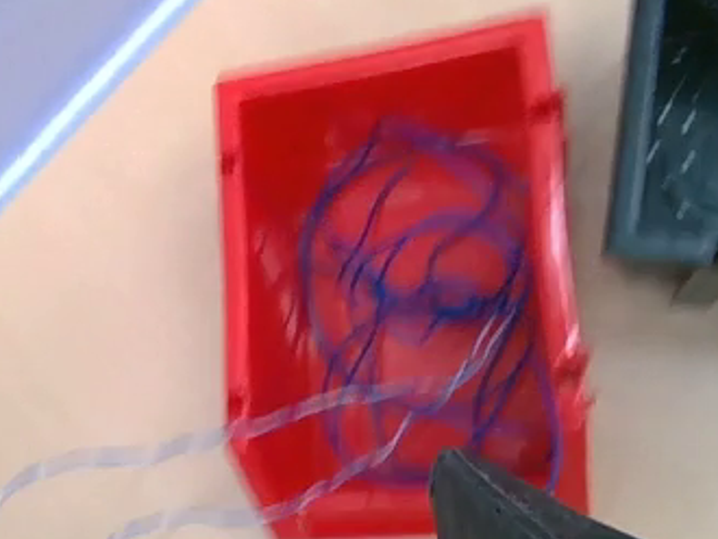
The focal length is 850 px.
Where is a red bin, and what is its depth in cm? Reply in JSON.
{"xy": [275, 164], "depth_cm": 33.6}
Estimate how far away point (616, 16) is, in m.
0.347
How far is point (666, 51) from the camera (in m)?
0.317
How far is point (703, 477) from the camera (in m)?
0.314
